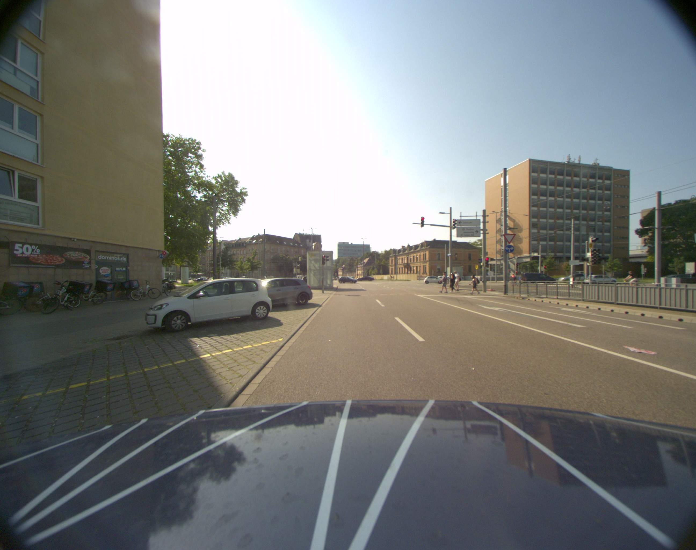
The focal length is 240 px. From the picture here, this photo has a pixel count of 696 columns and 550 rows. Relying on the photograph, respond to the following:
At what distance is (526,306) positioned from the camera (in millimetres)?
12017

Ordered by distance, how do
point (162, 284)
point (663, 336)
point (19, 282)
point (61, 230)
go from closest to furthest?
point (663, 336) → point (19, 282) → point (61, 230) → point (162, 284)

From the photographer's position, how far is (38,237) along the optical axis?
1047cm

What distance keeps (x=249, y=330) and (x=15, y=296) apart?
921 cm

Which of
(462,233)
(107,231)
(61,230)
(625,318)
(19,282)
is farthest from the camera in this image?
(462,233)

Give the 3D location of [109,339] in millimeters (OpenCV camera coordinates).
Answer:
(-6616, 1706, 6736)

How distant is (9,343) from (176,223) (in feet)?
72.1

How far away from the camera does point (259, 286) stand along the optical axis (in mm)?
8529

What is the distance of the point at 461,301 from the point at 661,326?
7243 millimetres

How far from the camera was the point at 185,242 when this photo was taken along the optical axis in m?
24.7

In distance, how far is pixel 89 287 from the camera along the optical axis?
11.1 meters

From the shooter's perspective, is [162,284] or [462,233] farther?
[462,233]

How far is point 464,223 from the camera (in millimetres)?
20460

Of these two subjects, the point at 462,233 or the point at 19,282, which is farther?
the point at 462,233

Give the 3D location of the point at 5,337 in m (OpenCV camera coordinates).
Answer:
(-9.49, 1.65, 6.74)

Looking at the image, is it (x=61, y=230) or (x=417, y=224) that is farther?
(x=417, y=224)

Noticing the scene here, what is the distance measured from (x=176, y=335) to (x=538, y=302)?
16825 millimetres

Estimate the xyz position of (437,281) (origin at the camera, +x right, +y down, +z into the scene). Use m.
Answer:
(15.95, 0.74, 44.46)

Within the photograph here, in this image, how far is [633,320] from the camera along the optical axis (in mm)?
8568

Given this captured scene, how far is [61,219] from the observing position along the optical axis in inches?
441

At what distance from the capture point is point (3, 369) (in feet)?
15.2

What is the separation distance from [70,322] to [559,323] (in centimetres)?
1681

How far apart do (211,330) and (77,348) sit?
288 centimetres
